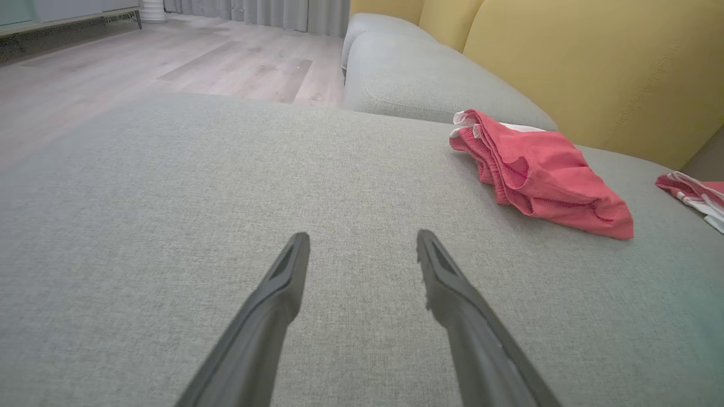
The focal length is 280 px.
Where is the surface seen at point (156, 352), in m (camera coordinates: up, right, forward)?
(-0.077, -0.115, 0.151)

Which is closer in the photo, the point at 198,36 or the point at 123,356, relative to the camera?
the point at 123,356

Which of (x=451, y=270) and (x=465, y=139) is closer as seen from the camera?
(x=451, y=270)

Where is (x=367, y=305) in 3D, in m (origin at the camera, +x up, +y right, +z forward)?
(-0.061, 0.004, 0.187)

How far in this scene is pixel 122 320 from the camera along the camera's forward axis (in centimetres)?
15.8

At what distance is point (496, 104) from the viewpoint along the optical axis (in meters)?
0.717

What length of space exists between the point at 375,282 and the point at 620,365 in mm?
184

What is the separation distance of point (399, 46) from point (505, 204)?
41.54 inches

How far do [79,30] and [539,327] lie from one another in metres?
3.318

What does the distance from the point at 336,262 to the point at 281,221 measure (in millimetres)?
59

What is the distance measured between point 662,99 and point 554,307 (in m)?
0.731

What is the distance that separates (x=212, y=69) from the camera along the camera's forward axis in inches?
66.36

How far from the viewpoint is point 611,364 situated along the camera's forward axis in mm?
185

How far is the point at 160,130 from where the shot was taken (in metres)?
0.315

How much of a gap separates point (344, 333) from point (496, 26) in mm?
1507

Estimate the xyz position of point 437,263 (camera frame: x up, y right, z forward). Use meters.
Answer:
(-0.015, 0.024, 0.086)

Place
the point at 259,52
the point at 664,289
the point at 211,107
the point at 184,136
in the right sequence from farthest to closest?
the point at 259,52 > the point at 211,107 > the point at 184,136 > the point at 664,289

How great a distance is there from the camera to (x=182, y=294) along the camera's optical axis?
6.84 inches

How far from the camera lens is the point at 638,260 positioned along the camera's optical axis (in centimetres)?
25.7

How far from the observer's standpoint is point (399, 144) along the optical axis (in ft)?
1.170

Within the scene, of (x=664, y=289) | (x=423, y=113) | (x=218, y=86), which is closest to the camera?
(x=664, y=289)

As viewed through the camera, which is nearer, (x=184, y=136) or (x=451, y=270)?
(x=451, y=270)

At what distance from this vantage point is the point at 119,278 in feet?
0.572
